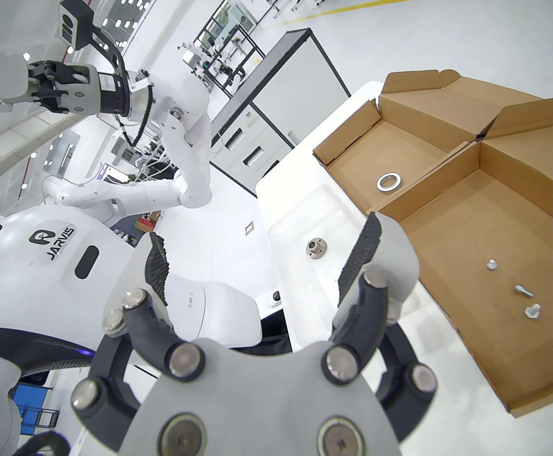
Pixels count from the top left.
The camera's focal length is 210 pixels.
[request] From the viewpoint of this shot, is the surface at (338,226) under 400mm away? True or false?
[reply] false
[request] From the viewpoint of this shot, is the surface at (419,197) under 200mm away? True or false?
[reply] false
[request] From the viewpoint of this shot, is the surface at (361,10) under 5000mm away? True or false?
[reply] true
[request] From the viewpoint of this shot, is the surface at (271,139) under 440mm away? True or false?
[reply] false
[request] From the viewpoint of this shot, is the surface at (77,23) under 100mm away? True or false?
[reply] false
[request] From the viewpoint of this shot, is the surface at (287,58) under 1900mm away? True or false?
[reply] true
